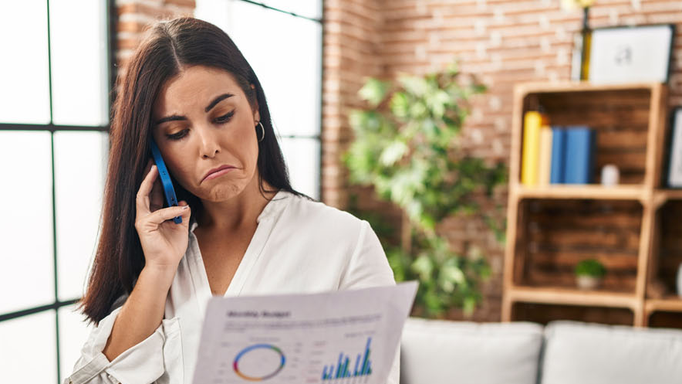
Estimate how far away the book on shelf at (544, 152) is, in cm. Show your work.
Opposite edges: (546, 126), (543, 186)
Physical size: about 26.8 cm
Apparent size = sqrt((546 - 543)^2 + (186 - 126)^2) = 60 px
Focal length: about 840 px
Distance from the camera = focal length * physical size / apparent size = 840 * 26.8 / 60 = 375.2 cm
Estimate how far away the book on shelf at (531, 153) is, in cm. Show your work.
Opposite edges: (536, 111), (529, 185)
Physical size: about 34.1 cm
Apparent size = sqrt((536 - 529)^2 + (185 - 111)^2) = 74 px
Distance from the camera = focal length * physical size / apparent size = 840 * 34.1 / 74 = 387.1 cm
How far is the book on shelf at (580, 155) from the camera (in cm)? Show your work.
Opposite edges: (580, 126), (579, 184)
Physical size: about 26.0 cm
Apparent size = sqrt((580 - 579)^2 + (184 - 126)^2) = 58 px
Distance from the camera = focal length * physical size / apparent size = 840 * 26.0 / 58 = 376.6 cm
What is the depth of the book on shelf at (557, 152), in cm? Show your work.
Opposite edges: (560, 127), (556, 184)
Physical size: about 25.9 cm
Apparent size = sqrt((560 - 556)^2 + (184 - 127)^2) = 57 px
Distance from the camera = focal length * physical size / apparent size = 840 * 25.9 / 57 = 381.7 cm
